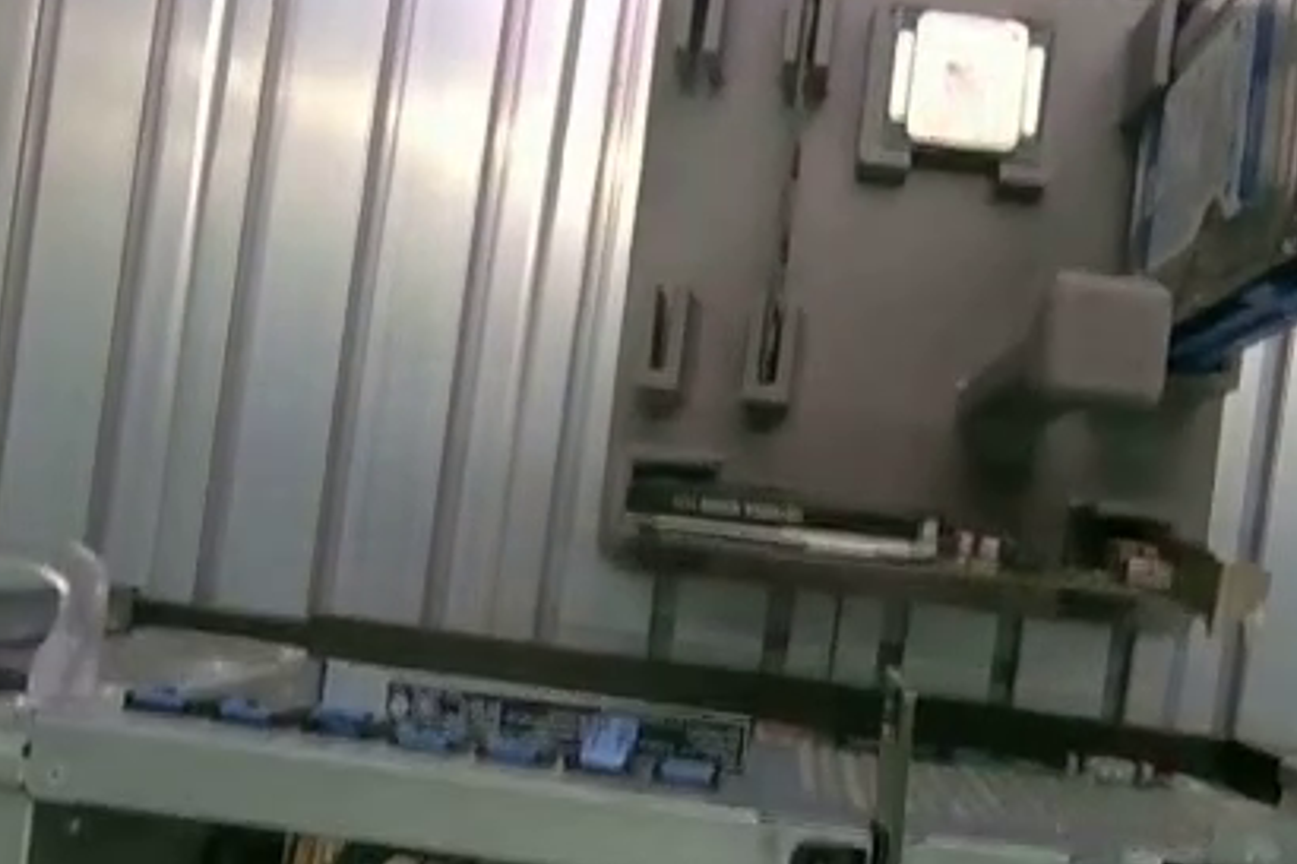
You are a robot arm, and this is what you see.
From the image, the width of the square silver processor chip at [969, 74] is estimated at 5 centimetres.
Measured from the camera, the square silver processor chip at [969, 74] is 41 centimetres away.
